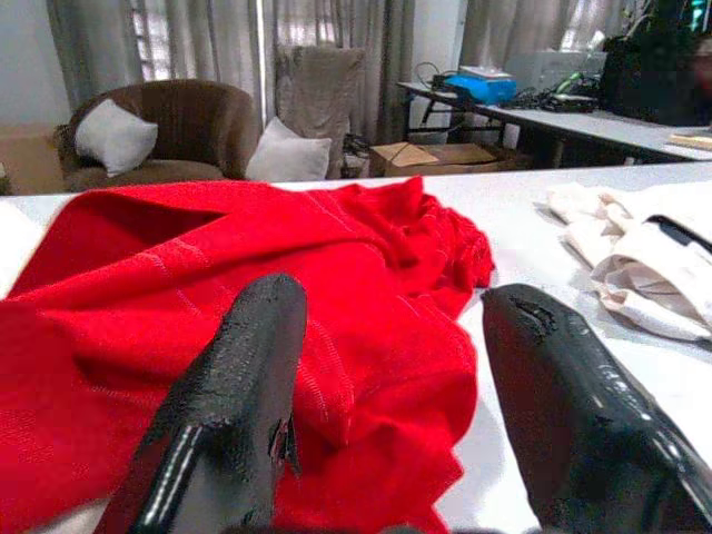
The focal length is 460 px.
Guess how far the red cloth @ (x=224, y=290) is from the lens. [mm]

I'd estimate 169 millimetres.

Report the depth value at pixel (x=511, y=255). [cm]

Roughly 46.2 centimetres.

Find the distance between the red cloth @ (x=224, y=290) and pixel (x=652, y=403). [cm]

That's roughly 14.2 centimetres.

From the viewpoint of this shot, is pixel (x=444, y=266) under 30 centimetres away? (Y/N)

N

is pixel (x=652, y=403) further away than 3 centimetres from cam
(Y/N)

Y

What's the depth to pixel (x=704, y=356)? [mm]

Depth: 306 millimetres.

